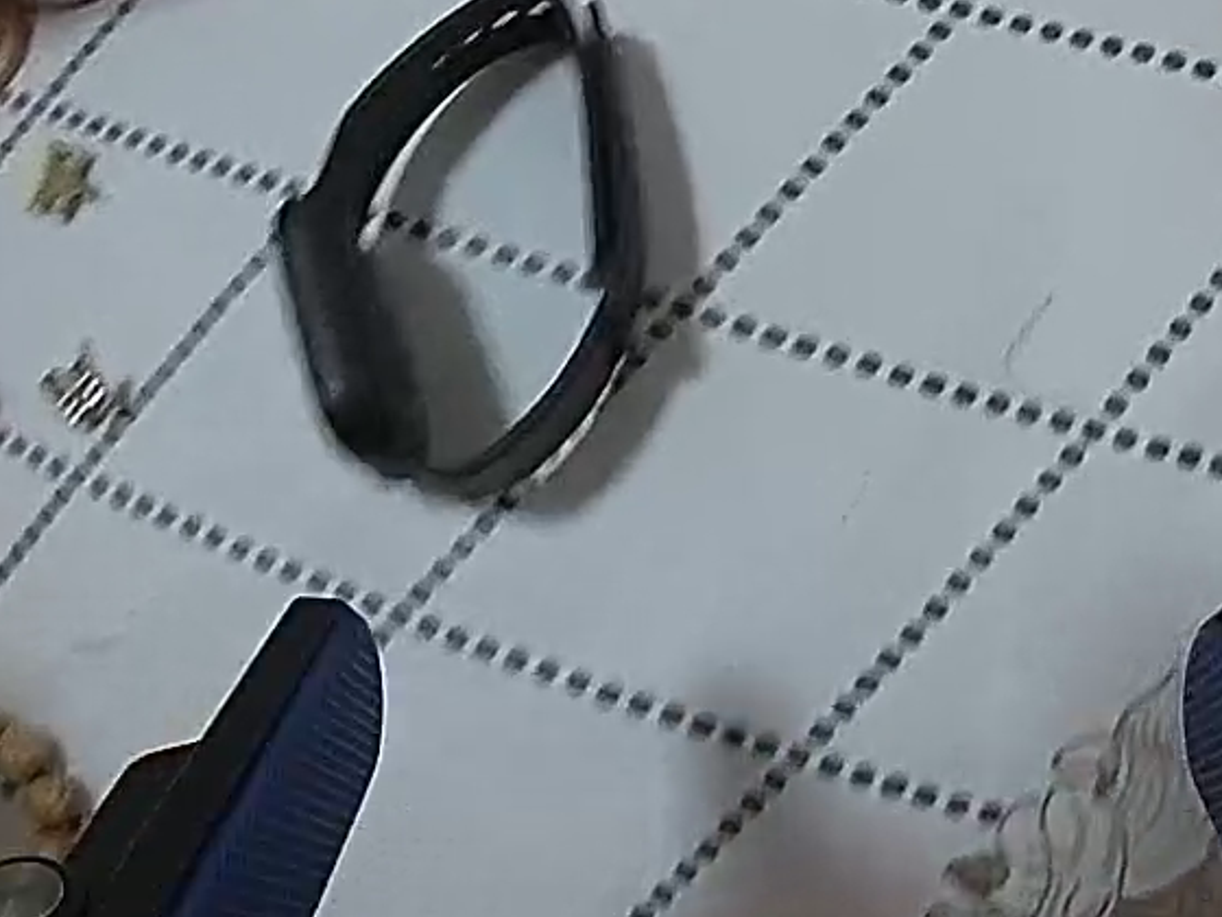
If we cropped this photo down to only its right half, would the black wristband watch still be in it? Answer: no
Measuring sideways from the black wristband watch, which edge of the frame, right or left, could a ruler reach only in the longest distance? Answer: right
